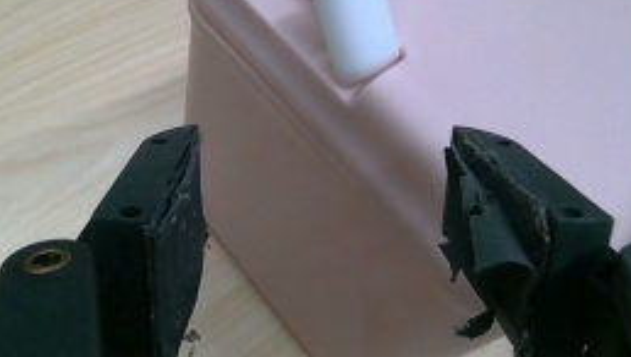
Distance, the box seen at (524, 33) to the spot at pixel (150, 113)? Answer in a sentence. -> A string stretched from the box seen at (524, 33) to the spot at pixel (150, 113) would measure 8.0 in.
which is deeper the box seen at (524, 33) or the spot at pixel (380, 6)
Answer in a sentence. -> Out of the box seen at (524, 33) and the spot at pixel (380, 6), the one further from the camera is the box seen at (524, 33).
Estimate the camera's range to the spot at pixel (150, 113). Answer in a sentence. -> The depth at the spot at pixel (150, 113) is 11.7 in.
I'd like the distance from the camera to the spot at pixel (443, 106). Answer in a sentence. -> Relative to the camera, the spot at pixel (443, 106) sits at a depth of 5.9 in.
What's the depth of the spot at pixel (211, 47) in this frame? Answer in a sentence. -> The distance between the lens and the spot at pixel (211, 47) is 6.8 in.
